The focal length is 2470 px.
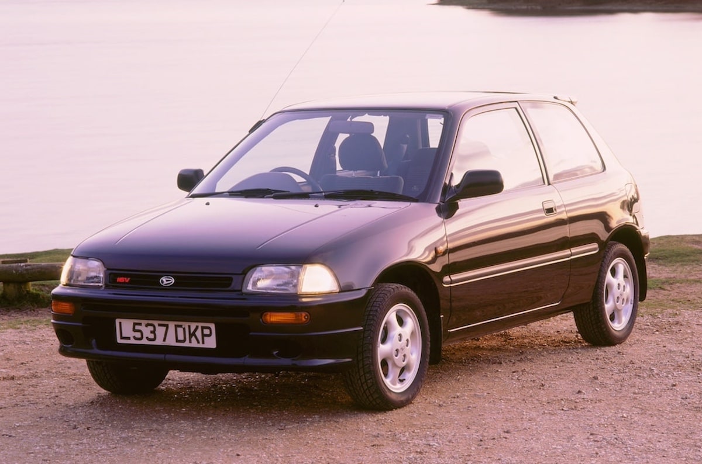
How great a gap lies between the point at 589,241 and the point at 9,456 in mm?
5895

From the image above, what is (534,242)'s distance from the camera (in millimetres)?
15544

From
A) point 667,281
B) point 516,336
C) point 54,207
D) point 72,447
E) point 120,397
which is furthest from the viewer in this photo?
point 54,207

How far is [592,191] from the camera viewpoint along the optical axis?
55.9 ft

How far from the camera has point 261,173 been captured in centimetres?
1540

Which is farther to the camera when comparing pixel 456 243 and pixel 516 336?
pixel 516 336

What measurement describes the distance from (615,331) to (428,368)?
2.09 meters

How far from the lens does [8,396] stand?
1519 cm

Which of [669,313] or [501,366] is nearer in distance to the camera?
[501,366]

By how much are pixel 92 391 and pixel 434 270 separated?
2.64 m

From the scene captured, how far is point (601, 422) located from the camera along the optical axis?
12926mm

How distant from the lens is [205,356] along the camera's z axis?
41.3 ft

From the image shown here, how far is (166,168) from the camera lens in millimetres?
77620

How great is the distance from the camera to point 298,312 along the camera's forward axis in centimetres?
1227

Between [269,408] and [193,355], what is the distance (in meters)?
1.25

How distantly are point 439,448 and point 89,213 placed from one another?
169 ft

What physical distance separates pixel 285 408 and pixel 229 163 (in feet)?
8.50

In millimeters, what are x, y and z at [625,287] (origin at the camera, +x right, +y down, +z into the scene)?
(1996, 406, 17929)

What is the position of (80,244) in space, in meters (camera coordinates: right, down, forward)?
(-1.51, 0.07, 13.77)

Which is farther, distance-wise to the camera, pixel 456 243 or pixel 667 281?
pixel 667 281

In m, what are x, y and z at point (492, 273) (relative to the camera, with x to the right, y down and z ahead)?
(0.85, 0.25, 14.78)

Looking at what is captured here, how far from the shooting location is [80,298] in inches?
517

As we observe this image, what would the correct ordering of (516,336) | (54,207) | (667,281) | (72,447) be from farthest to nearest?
(54,207), (667,281), (516,336), (72,447)
